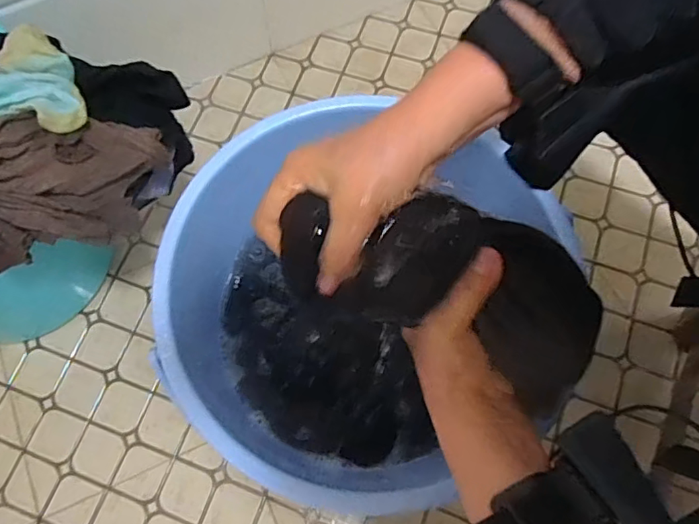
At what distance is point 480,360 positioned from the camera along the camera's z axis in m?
0.326

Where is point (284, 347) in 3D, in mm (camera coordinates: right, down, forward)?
(-74, 97, 602)

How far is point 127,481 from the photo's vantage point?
0.742 m

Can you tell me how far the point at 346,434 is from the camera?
57.1 cm

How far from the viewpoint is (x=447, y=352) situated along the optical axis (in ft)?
1.047

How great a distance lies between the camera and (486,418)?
1.064 ft

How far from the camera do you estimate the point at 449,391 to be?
12.74 inches

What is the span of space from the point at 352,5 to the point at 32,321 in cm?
91.4

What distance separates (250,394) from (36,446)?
40.5cm

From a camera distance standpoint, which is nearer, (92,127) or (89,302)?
(92,127)

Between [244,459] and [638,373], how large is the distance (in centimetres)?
63.1

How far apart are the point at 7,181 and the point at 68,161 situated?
2.21 inches

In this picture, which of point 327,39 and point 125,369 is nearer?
point 125,369

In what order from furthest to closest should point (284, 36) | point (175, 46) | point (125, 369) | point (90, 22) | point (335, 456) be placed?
point (284, 36)
point (175, 46)
point (90, 22)
point (125, 369)
point (335, 456)

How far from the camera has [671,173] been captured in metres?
0.525

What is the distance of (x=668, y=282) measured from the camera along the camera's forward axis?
851 millimetres

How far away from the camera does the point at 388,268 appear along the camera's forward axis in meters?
0.305

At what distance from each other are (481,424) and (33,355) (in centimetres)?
73.7

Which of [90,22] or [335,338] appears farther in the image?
[90,22]

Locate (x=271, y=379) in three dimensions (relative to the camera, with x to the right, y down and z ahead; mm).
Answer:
(-88, 131, 590)

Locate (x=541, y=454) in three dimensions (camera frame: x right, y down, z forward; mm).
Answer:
(114, 115, 327)

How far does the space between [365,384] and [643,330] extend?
19.00 inches

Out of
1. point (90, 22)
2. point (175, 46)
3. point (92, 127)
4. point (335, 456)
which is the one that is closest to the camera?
point (92, 127)
